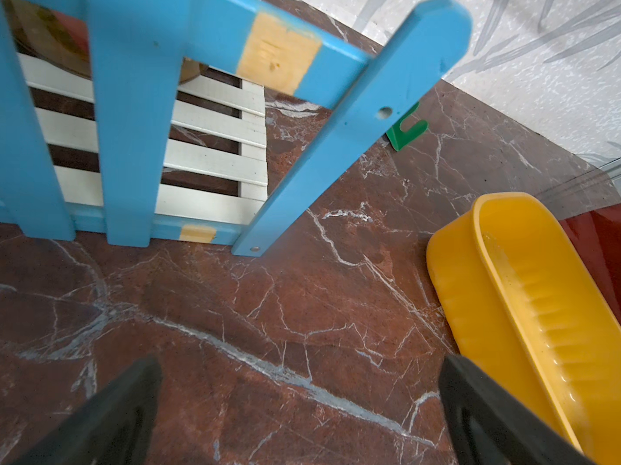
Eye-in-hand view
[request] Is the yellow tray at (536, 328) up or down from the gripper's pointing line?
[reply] Down.
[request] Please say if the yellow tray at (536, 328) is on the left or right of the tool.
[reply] Right.
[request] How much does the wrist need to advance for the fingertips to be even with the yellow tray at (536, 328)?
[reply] 6.3 inches.
